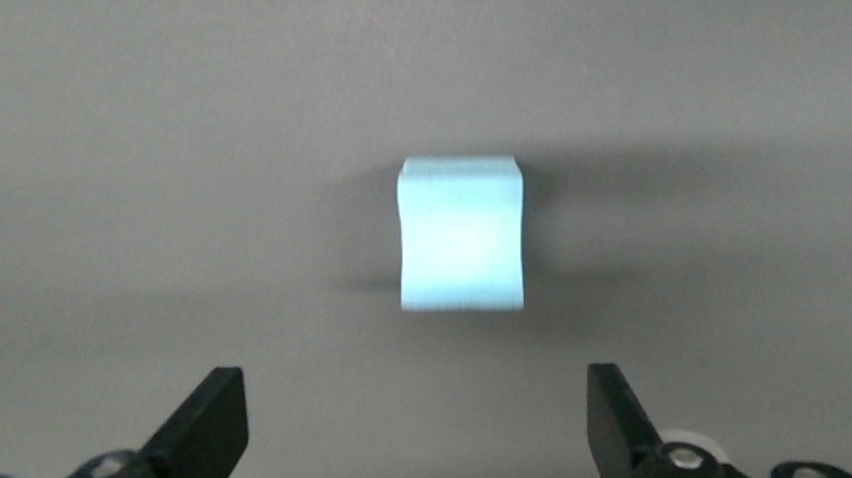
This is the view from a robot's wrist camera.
Q: Based on the wrist camera image, which vertical direction must the end effector shift to point directly at the blue block? Answer in a sentence.
Move the hand up.

What's the lateral misalignment of the blue block relative to the jaws, in inches? Tell me briefly.
Estimate: 0.5 in to the right.

how far in front of the tool tip is the blue block, along the approach
Report lengths in inches. Tell me briefly.
About 4.3 in.

